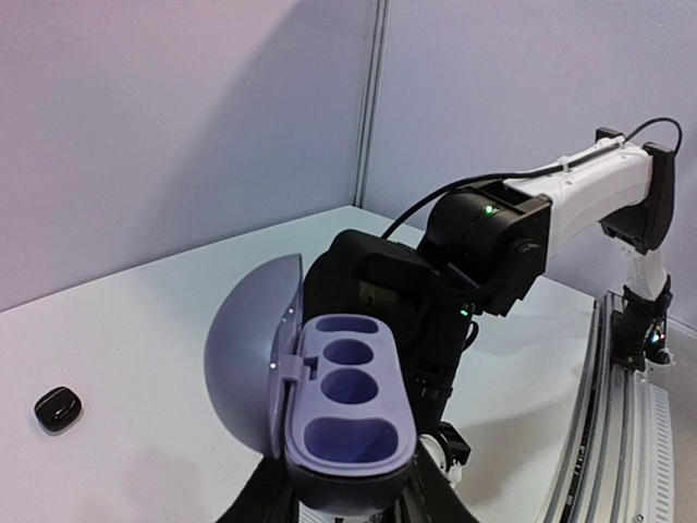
Check if pixel (481, 232) is closer to camera than pixel (427, 465). Answer: No.
Depth reading at pixel (653, 157) (cm)? Roughly is fine. Don't use digits. Answer: Twenty-seven centimetres.
Is the distance from the camera to pixel (342, 150) smaller than the distance from the camera to pixel (101, 272)? Answer: No.
What's the depth of pixel (153, 330) in this frame (cm)? Roughly is fine. Don't use digits. Answer: Forty-five centimetres.
Pixel (552, 355) is how far from pixel (101, 272) (cm)? Roughly is fine. Don't use digits. Answer: Seventy-six centimetres.
Does pixel (552, 355) lie beyond 100 centimetres of the camera? Answer: No.
dist pixel (342, 150) to pixel (481, 232) (cm)? Roughly is fine. Don't use digits. Answer: Eighty centimetres.
Estimate, in the real 3D scene, the distance from pixel (427, 465) to pixel (153, 330). Give it in cm. Roughly is fine. Don't use digits. Answer: Forty-eight centimetres.
